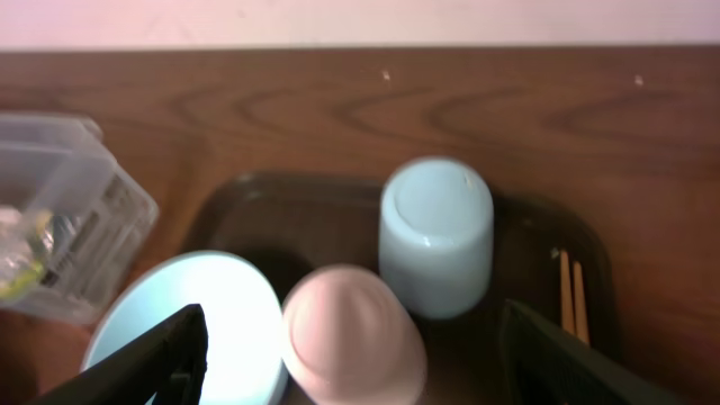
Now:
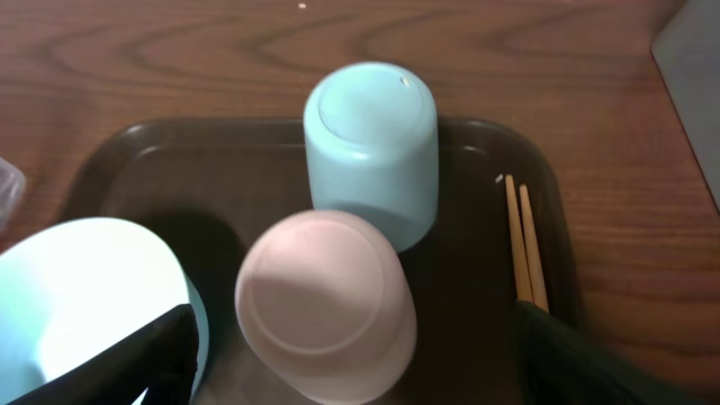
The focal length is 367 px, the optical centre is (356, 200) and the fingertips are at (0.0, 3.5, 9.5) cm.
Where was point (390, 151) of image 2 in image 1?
[450, 241]
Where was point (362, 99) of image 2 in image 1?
[431, 195]
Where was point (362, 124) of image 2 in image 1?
[429, 216]
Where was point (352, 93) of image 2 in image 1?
[423, 190]
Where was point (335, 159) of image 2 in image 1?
[404, 241]
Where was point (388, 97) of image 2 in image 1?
[452, 195]
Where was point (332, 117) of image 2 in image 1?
[405, 207]
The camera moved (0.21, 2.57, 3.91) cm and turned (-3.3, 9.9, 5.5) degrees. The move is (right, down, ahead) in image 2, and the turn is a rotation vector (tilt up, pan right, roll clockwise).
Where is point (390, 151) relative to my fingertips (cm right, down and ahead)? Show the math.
Same point in image 1: (450, 241)
Lens distortion: small
With the camera's turn undone = (450, 241) rotated by (3.3, -9.9, -5.5) degrees = (387, 213)
Disparity in y = 213 - 151 = 62 px
Pixels from centre = 213 - 200 = 13 px
Depth = (focal length * move down - pixels from centre * move ahead) / disparity = (367 * 2.57 - 13 * 3.91) / 62 = (943.19 - 50.83) / 62 = 892.36 / 62 = 14.4 cm
Right of the camera = (x - centre x) * depth / focal length = (390 - 356) * 14.4 / 367 = 1.3 cm
Down from the camera = (y - centre y) * depth / focal length = (151 - 200) * 14.4 / 367 = -1.9 cm
From the fingertips = (right, down, depth) - fingertips = (1.3, -1.9, 14.4) - (0.0, 3.5, 9.5) = (1.3, -5.4, 4.9) cm
If I closed now, would that point be between the fingertips? no
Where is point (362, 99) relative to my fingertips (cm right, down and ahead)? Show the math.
Same point in image 1: (431, 195)
Lens distortion: small
With the camera's turn undone = (431, 195) rotated by (3.3, -9.9, -5.5) degrees = (365, 170)
Disparity in y = 170 - 99 = 71 px
Pixels from centre = 170 - 200 = -30 px
Depth = (focal length * move down - pixels from centre * move ahead) / disparity = (367 * 2.57 - (-30) * 3.91) / 71 = (943.19 - (-117.3)) / 71 = 1060.49 / 71 = 14.9 cm
Right of the camera = (x - centre x) * depth / focal length = (362 - 356) * 14.9 / 367 = 0.2 cm
Down from the camera = (y - centre y) * depth / focal length = (99 - 200) * 14.9 / 367 = -4.1 cm
From the fingertips = (right, down, depth) - fingertips = (0.2, -4.1, 14.9) - (0.0, 3.5, 9.5) = (0.2, -7.6, 5.4) cm
If I closed now, would that point be between the fingertips? no
